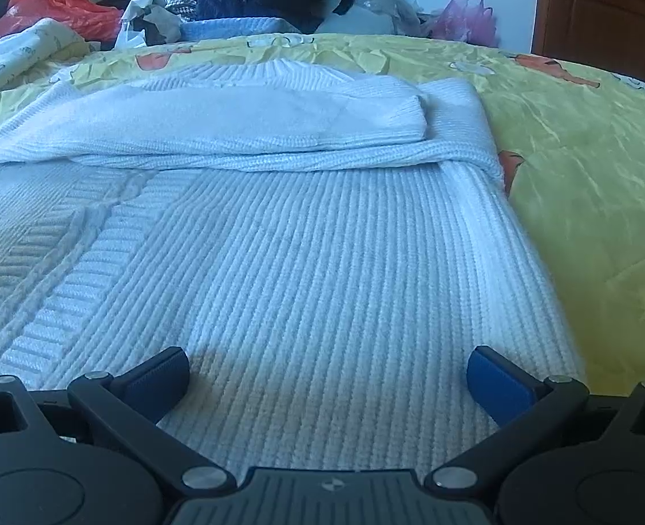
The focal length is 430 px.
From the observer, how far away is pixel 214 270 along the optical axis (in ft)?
0.599

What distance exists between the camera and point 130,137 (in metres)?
0.266

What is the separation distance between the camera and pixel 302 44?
54.9 centimetres

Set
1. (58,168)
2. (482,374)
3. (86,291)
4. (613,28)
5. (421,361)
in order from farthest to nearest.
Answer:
1. (613,28)
2. (58,168)
3. (86,291)
4. (421,361)
5. (482,374)

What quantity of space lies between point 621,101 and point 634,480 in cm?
54.1

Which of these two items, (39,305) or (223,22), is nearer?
(39,305)

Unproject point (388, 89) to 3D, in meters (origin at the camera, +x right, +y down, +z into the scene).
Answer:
(0.053, -0.141, 0.327)

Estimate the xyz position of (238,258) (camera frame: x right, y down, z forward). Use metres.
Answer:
(-0.037, -0.002, 0.189)

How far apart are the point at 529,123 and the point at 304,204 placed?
0.762ft

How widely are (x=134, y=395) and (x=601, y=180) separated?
301mm

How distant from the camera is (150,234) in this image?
0.204m

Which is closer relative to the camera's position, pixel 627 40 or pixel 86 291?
pixel 86 291

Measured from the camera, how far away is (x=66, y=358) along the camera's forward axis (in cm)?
14.2

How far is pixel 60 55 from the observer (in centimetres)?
62.8

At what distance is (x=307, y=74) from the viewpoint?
0.396 meters

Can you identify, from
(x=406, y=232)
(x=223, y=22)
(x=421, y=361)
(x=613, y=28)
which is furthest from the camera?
(x=613, y=28)

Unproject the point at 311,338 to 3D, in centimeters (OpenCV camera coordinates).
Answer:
(-0.4, 2.8, 15.4)

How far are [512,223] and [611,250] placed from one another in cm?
7.1

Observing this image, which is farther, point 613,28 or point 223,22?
point 613,28

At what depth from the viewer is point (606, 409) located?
0.238 ft

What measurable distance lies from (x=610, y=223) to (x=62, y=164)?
376mm

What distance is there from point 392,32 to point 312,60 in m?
1.347

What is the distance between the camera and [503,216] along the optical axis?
0.185m
